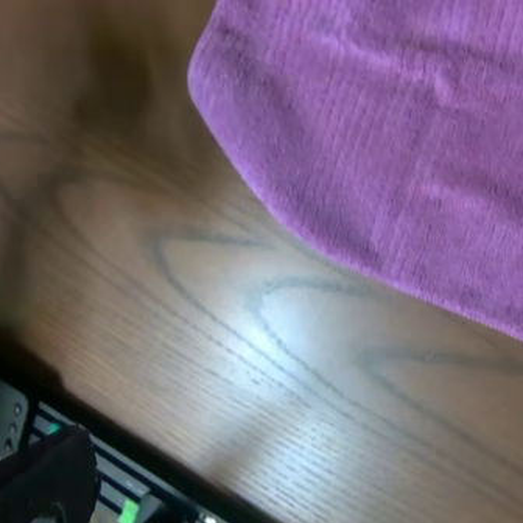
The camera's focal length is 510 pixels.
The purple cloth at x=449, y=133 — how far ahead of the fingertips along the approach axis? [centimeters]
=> 25.7
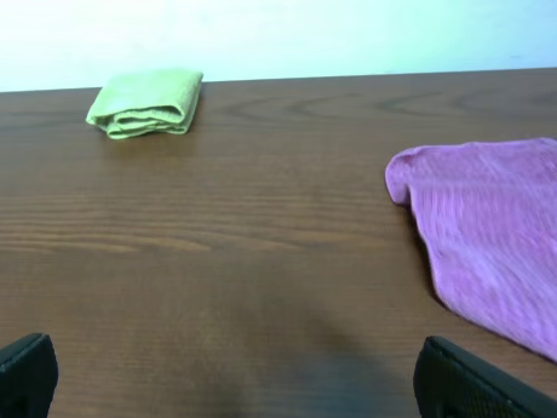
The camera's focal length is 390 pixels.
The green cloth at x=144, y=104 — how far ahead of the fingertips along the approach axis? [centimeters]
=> 39.1
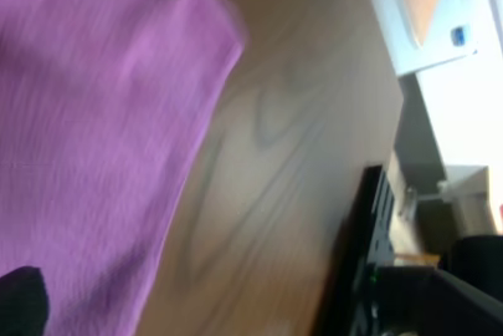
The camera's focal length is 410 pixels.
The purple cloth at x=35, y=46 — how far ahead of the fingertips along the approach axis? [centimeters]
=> 11.5
